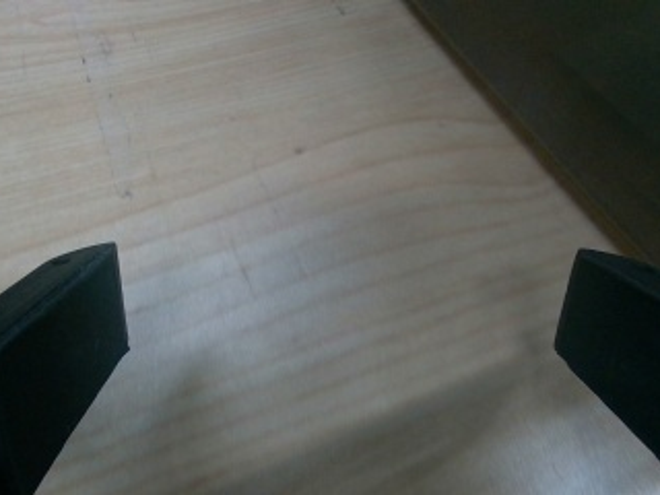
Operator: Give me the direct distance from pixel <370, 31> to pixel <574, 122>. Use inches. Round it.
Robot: 3 in
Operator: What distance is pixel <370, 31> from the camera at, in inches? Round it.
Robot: 7 in
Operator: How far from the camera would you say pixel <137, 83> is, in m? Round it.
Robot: 0.15 m
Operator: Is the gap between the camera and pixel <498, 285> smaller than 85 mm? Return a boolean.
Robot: false
